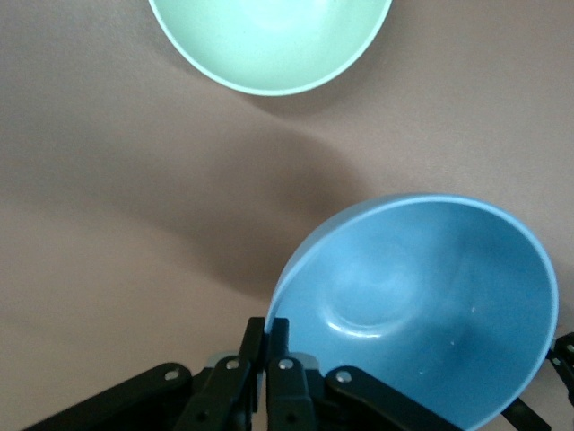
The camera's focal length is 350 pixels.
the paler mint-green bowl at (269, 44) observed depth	23.1 cm.
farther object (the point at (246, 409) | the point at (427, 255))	The point at (427, 255).
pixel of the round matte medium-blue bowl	(421, 304)
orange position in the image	Not in view.
